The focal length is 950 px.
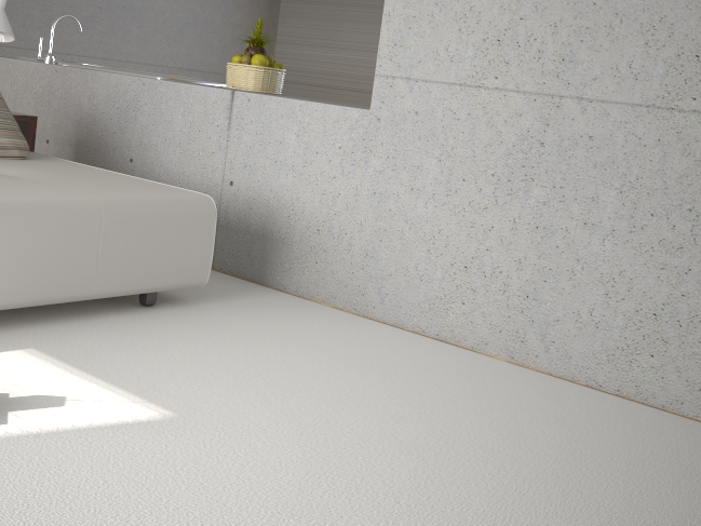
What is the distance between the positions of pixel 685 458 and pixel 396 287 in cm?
166

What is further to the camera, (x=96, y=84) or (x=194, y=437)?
(x=96, y=84)

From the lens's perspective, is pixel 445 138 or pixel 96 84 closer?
pixel 445 138

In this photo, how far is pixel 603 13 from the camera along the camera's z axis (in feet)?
12.9

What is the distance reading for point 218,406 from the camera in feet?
10.6

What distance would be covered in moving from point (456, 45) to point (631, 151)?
0.96 meters

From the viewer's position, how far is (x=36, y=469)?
256 cm

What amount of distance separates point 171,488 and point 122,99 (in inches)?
145

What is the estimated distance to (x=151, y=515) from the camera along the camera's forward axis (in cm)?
240

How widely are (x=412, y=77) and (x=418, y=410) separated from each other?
1750 millimetres

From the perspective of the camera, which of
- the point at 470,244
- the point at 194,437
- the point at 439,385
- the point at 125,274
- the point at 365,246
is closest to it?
the point at 194,437

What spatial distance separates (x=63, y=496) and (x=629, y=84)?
106 inches

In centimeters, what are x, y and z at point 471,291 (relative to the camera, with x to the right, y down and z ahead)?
(55, 12, 440)

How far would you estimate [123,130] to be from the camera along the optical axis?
19.0ft

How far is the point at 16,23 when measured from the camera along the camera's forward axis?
7773mm

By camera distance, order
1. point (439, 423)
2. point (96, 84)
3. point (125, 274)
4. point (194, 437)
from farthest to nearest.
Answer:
point (96, 84)
point (125, 274)
point (439, 423)
point (194, 437)

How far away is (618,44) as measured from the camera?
154 inches

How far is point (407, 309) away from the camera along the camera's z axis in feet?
15.1

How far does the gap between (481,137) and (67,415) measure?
224 centimetres

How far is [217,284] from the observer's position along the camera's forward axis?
16.5 feet

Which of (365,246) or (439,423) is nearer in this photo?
(439,423)

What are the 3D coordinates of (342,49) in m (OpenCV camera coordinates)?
(-0.08, -2.23, 9.80)

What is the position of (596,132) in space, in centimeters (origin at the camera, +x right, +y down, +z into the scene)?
(103, -55, 399)
